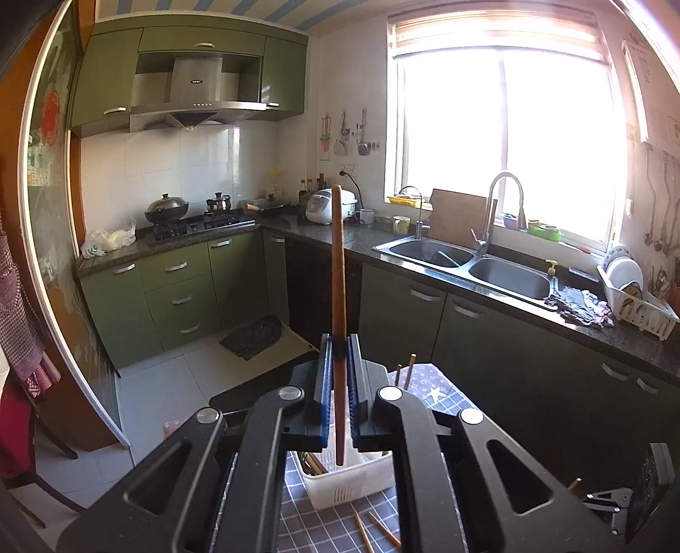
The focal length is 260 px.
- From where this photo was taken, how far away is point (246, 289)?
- Roughly 1.80 m
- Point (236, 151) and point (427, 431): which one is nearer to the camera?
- Point (427, 431)
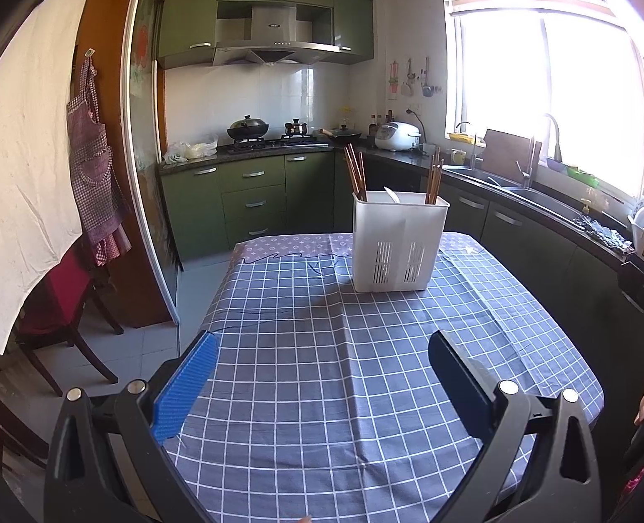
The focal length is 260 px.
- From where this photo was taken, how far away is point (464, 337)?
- Roughly 0.33 m
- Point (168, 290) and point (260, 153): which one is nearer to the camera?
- Point (168, 290)
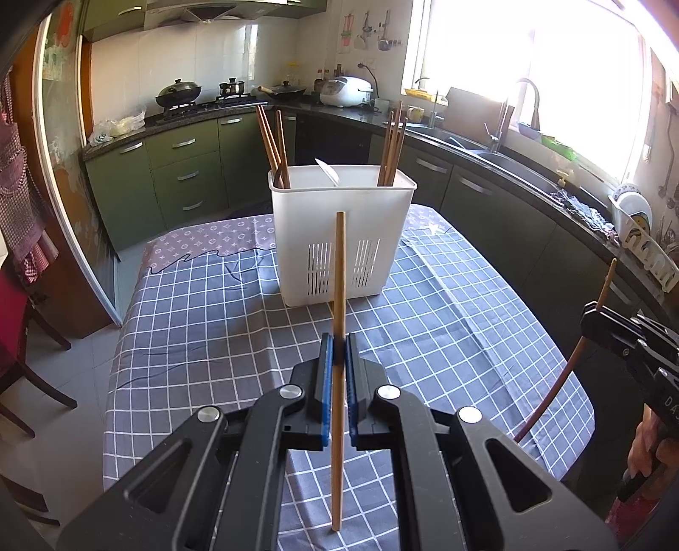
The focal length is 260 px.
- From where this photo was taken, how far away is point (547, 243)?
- Roughly 0.62 m
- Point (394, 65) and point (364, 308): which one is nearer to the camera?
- Point (364, 308)
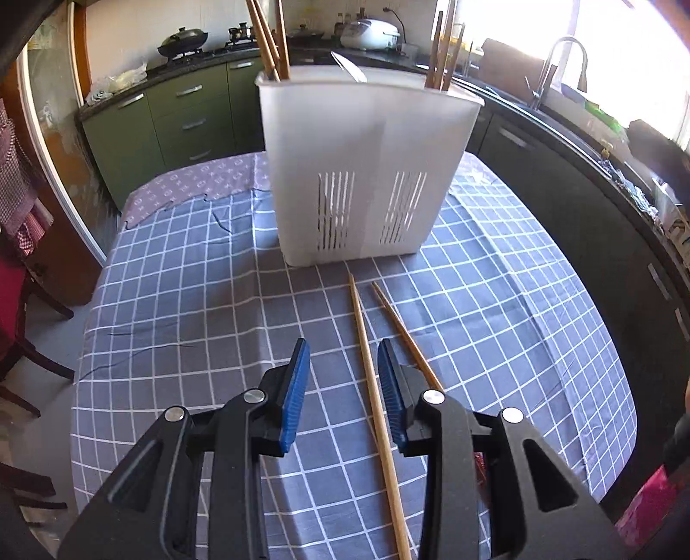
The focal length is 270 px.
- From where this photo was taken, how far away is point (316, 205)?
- Roughly 0.18 m
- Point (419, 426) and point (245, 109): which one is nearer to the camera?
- Point (419, 426)
